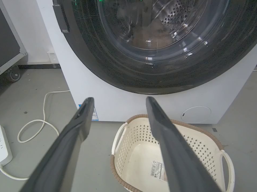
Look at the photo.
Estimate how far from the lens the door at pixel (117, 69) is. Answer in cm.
39.0 cm

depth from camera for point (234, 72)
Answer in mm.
412 mm

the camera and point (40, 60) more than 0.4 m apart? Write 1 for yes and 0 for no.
1

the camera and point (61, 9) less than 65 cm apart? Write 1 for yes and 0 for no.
1

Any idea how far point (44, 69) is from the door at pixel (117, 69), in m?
1.008 m

